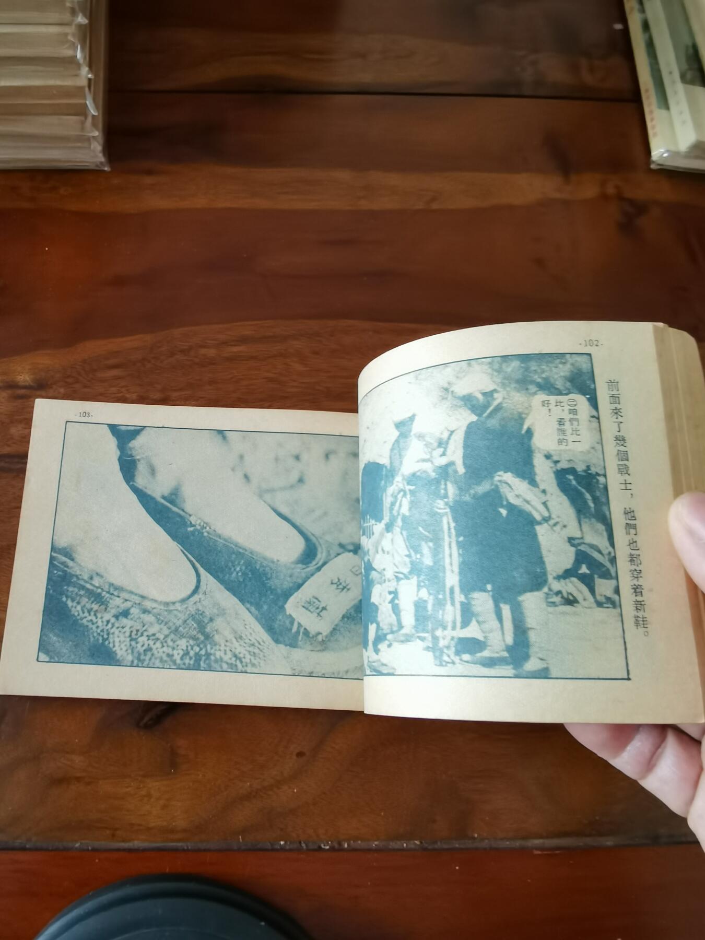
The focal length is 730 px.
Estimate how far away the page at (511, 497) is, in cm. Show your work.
Endpoints: (531, 323), (531, 722)
Real span ≈ 10.9 cm
Span in the image = 722 - 323 = 399 px
Depth = focal length · real span / span in the image = 730 · 10.9 / 399 = 19.9 cm
